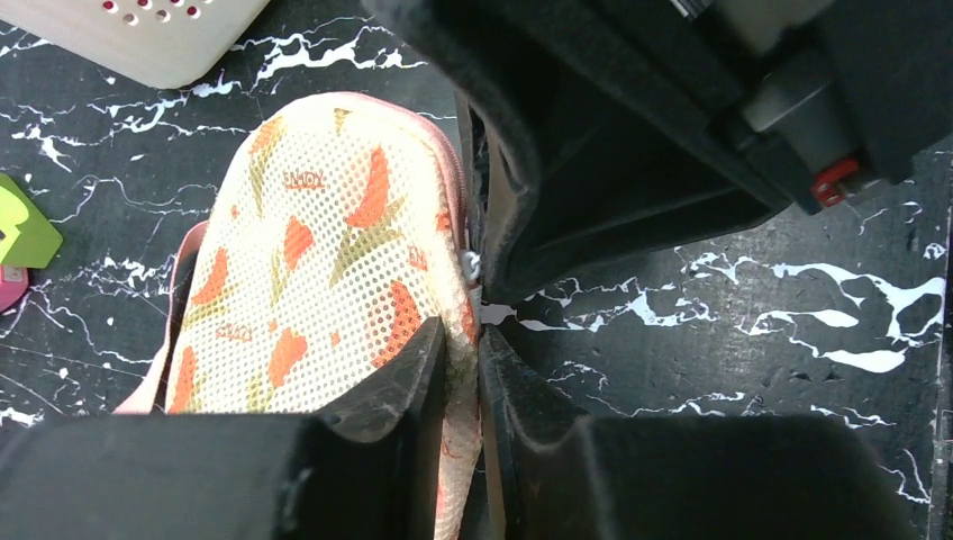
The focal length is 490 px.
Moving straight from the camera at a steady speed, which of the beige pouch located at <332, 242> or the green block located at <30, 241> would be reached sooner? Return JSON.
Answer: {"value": "the beige pouch"}
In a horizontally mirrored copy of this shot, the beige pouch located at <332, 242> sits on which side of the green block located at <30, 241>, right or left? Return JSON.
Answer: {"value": "left"}
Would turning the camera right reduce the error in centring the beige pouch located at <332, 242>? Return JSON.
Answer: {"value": "no"}
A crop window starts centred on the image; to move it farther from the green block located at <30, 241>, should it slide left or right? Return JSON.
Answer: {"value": "right"}
